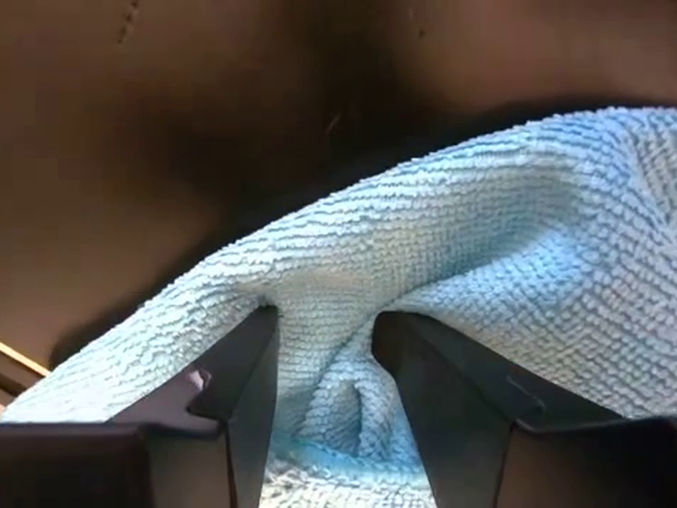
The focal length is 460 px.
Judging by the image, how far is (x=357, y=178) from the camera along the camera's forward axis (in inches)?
3.74

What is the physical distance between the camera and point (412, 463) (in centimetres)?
10.7

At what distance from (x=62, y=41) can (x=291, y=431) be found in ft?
0.318

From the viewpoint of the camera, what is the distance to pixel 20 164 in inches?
3.68

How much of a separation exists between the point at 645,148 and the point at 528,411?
0.054 m

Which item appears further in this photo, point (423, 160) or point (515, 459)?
point (423, 160)

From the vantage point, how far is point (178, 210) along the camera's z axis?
98 mm

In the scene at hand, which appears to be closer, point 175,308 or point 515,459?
point 515,459

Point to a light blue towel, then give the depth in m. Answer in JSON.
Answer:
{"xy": [518, 242], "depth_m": 0.092}

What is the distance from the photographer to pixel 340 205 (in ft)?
0.286

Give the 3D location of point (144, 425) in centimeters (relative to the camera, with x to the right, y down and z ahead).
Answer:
(-1.5, 1.3, 3.5)

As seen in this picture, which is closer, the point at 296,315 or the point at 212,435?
the point at 212,435

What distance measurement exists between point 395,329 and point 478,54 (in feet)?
0.187

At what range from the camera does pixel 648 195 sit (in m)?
0.086

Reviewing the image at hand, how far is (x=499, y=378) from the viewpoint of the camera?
73 millimetres

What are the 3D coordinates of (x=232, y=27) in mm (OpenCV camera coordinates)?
(-19, -41, 81)

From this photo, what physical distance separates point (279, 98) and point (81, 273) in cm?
6.4

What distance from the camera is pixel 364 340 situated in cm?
10.6
